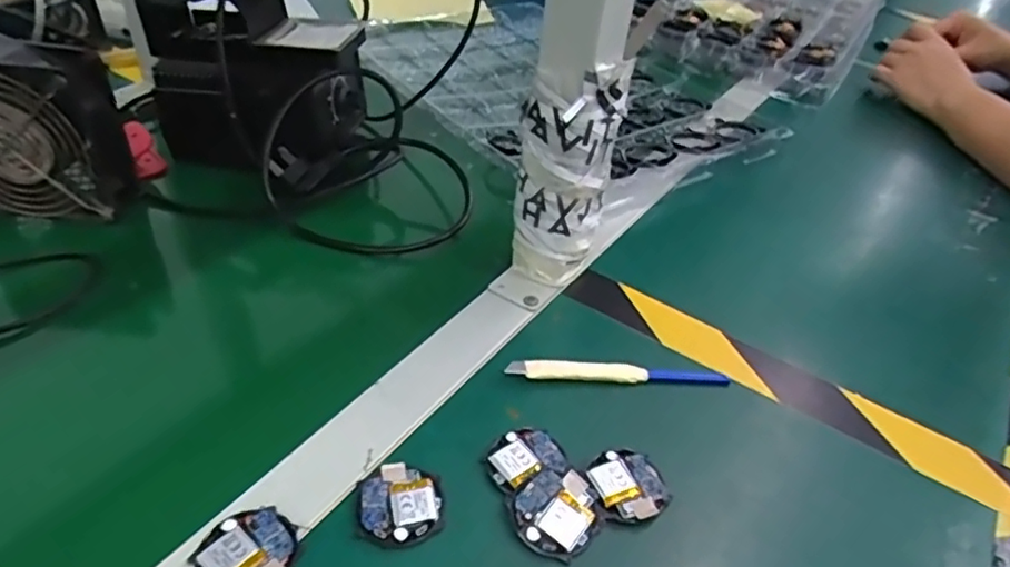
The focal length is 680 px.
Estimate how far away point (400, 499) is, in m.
0.338
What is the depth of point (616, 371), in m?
0.416
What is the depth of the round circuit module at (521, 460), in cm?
36.8
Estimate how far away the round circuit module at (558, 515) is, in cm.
34.3
